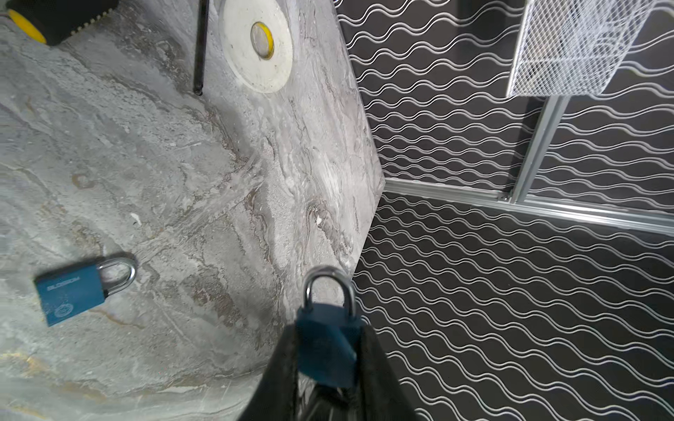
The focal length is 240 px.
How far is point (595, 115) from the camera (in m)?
0.459
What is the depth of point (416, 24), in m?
0.464
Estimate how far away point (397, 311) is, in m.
0.675
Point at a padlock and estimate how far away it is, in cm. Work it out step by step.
Location: (71, 291)
Opposite edges: (82, 267), (94, 306)
Size in pixels = sqrt((94 - 82)**2 + (306 - 267)**2) = 41 px
Actual size ~ 3.5 cm
Depth = focal length * actual size / size in pixels = 240 * 3.5 / 41 = 20.5 cm
